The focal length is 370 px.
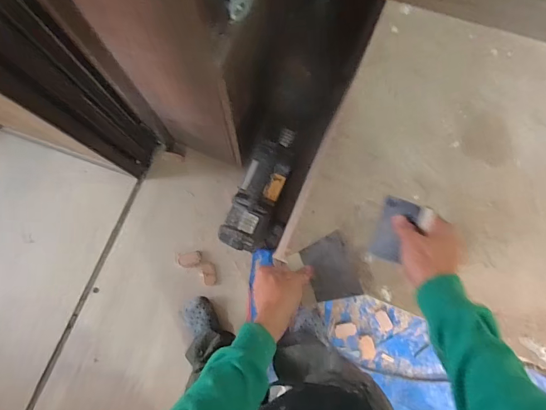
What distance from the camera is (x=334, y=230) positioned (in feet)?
1.995

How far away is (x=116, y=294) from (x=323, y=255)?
0.997 m

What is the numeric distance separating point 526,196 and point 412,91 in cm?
26.3

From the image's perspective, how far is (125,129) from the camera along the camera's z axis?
3.581 feet

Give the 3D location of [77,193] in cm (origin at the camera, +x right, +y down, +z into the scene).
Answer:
(-76.2, -4.7, 142.6)

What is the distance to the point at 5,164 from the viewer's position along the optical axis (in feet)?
4.533

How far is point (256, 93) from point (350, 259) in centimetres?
77.6

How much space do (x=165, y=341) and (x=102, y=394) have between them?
0.269 m

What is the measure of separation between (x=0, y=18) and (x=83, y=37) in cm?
17.0

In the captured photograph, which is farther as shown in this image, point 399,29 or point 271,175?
point 271,175

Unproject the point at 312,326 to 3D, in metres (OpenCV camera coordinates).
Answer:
(0.140, 0.428, 1.287)

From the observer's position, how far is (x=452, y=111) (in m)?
0.636

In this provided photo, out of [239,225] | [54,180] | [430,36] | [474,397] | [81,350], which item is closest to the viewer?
[474,397]

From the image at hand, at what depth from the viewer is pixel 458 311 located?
15.49 inches

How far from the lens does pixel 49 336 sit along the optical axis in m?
1.444

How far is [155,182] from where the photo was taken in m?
1.329

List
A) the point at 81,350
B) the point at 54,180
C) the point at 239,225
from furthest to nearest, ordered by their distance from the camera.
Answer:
the point at 54,180, the point at 81,350, the point at 239,225

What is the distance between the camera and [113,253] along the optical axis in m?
1.343

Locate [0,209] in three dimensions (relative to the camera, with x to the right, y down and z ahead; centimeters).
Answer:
(-100.6, 1.7, 135.1)

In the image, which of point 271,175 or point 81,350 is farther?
point 81,350

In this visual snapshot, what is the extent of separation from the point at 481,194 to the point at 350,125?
247 mm

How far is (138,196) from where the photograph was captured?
1.342 metres
